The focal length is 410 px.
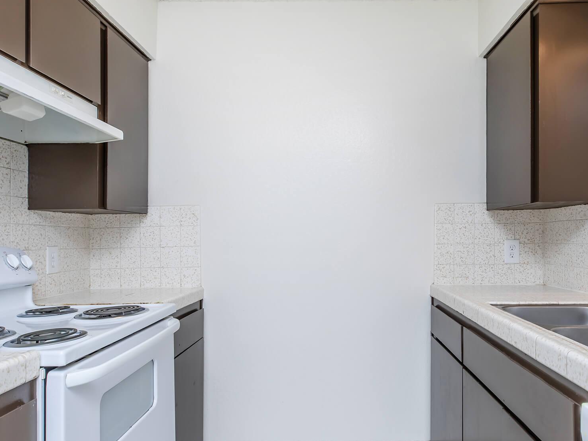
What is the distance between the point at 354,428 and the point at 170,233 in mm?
1416

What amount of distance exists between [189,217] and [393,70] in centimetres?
132

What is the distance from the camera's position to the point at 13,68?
53.6 inches

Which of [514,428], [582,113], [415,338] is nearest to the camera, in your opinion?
[514,428]

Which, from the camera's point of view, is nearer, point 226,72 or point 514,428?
point 514,428

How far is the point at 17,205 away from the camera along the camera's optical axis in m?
1.81

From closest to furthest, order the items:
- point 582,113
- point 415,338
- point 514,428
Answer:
point 514,428 < point 582,113 < point 415,338

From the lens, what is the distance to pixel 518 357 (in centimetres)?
104

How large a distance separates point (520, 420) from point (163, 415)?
1.20 m

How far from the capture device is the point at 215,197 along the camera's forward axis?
2220 mm

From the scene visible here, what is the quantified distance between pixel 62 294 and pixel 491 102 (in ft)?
7.49

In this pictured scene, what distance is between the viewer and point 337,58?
2180mm

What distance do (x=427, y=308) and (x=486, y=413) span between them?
2.80 feet

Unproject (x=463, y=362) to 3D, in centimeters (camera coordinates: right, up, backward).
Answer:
(66, -55, -148)

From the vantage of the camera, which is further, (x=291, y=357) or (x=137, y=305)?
(x=291, y=357)

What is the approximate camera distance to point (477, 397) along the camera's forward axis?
52.1 inches

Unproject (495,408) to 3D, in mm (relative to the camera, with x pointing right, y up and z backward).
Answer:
(621, -579, -1162)

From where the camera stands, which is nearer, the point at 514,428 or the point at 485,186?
the point at 514,428

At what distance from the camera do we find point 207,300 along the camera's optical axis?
220 cm

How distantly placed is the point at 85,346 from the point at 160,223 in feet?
4.04

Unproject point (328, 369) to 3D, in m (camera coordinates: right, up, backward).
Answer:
(0.19, -0.79, -2.10)

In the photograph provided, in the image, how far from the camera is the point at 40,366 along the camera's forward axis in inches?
38.7

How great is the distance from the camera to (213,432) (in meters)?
2.14
